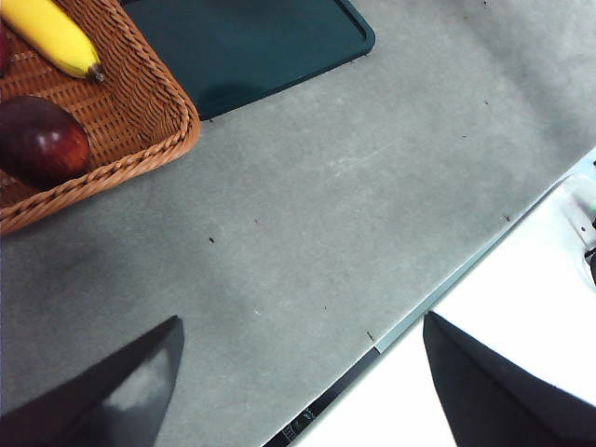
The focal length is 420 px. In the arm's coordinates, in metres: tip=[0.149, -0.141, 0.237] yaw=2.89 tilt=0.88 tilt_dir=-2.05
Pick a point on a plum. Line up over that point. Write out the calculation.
Plum: at (42, 142)
Where the gripper would land: (232, 402)
Error right in the image ~ -0.144 m
Error up in the image ~ 0.150 m
Image right, in the arm's axes = (cos(yaw), sin(yaw)) = (cos(2.89), sin(2.89)) = (-0.969, 0.249)
Image up, in the arm's axes = (-sin(yaw), cos(yaw)) = (-0.249, -0.969)
Move = error right * image right + error up * image up = -0.144 * (-0.969, 0.249) + 0.150 * (-0.249, -0.969) = (0.102, -0.181) m
Goal = tip + move = (0.149, -0.141) + (0.102, -0.181) = (0.251, -0.322) m
Distance to move = sqrt(0.102**2 + (-0.181)**2) = 0.208 m
Lined up already (within 0.02 m)? 0.208 >= 0.02, so no
